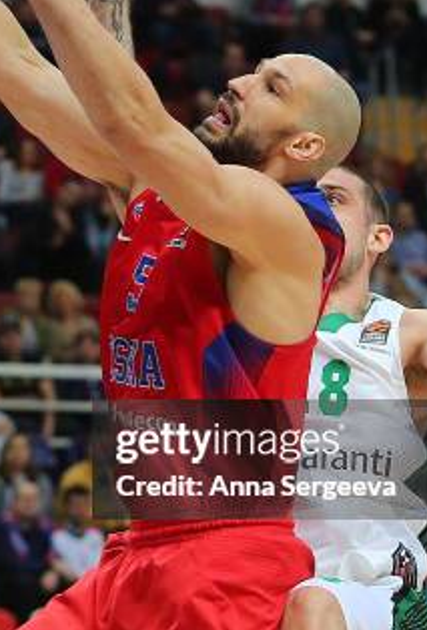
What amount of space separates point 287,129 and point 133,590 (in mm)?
1191

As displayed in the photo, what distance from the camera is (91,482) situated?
907 inches

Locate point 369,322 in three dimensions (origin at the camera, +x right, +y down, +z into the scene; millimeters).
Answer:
(437, 20, 11295)

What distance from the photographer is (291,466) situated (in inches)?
383

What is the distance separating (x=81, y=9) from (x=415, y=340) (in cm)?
237

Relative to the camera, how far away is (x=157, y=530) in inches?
380

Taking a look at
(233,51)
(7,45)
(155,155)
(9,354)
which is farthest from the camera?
(233,51)

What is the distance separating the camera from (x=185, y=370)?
9.53 meters

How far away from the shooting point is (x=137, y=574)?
31.5 ft

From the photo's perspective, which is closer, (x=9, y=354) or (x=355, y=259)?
(x=355, y=259)

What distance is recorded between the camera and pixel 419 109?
34.8 metres

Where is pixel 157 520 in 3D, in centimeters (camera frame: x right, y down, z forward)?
(-13, 49, 966)

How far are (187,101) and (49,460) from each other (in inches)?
309

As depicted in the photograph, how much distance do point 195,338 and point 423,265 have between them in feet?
67.3

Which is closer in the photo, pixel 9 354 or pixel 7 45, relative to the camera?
pixel 7 45

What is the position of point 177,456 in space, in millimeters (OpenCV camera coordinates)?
(-85, 332, 9515)

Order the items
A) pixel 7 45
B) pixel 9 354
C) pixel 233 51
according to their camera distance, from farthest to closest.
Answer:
pixel 233 51 > pixel 9 354 > pixel 7 45

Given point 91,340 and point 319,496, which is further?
point 91,340

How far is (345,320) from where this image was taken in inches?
448

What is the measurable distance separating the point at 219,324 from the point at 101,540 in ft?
43.9

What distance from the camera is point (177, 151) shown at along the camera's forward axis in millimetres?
8996

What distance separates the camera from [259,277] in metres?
9.43

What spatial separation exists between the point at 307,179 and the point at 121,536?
99cm
